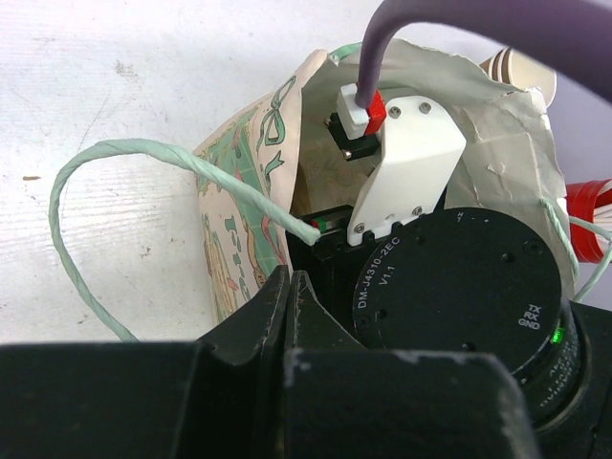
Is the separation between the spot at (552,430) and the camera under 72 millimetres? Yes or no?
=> no
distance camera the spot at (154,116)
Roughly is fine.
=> Around 364 millimetres.
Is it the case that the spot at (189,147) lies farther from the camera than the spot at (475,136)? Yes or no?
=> yes
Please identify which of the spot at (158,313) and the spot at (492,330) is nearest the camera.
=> That's the spot at (492,330).
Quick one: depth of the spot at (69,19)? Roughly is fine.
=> Somewhere near 333 millimetres.
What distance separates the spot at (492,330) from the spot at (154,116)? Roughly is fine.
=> Estimated: 351 millimetres.
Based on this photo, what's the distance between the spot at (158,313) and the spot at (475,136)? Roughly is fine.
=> Approximately 310 millimetres.
